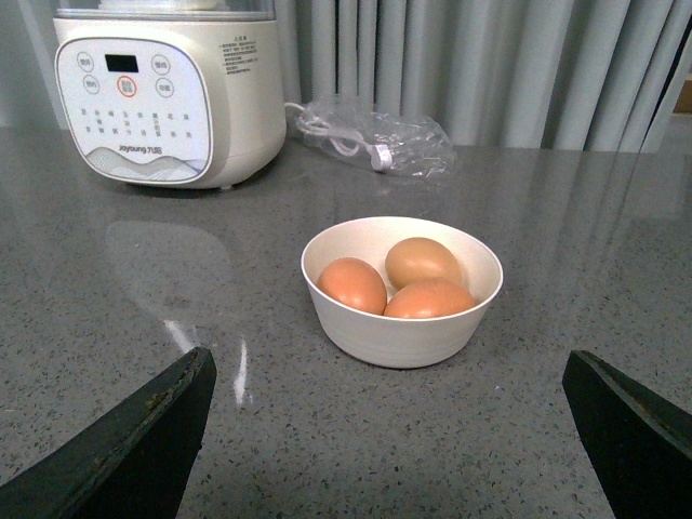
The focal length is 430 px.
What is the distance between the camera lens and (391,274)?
28.9 centimetres

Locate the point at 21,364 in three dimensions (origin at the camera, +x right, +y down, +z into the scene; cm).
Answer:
(-18.8, 5.8, 24.6)

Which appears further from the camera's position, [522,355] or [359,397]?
[522,355]

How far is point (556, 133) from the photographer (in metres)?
0.67

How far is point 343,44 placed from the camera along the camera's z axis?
23.80 inches

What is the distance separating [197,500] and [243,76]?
1.224 ft

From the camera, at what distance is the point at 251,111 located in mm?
439

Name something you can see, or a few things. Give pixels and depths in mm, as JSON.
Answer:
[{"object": "matt cream bowl", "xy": [402, 331], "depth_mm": 217}]

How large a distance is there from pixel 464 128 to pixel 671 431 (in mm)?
652

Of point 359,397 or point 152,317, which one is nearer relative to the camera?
point 359,397

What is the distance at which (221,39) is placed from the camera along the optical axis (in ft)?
1.28

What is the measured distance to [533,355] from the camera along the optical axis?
0.26 m

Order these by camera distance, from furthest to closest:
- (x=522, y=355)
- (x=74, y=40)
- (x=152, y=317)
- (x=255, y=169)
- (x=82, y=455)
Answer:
(x=255, y=169)
(x=74, y=40)
(x=152, y=317)
(x=522, y=355)
(x=82, y=455)

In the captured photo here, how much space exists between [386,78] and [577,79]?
277 millimetres

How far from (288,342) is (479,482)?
0.13 meters

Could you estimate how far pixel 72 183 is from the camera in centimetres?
50.4

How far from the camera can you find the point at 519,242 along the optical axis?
38.6cm

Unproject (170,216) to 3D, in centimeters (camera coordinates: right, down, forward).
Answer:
(-17.4, -4.7, 42.3)
